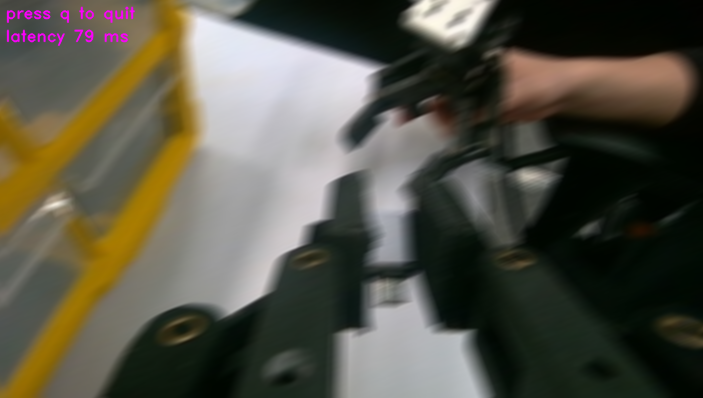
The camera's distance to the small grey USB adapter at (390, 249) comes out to 10.0cm.
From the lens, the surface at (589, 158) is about 37.3cm away.
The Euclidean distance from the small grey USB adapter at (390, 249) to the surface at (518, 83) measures 26.6cm.
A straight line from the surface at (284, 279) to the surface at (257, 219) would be 24.7cm long.
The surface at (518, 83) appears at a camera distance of 30.3cm.
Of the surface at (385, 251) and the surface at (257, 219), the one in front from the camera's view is the surface at (385, 251).
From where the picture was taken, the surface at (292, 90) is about 40.6cm away.
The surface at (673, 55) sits 36.4cm from the camera.
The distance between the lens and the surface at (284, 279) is 6.8cm.
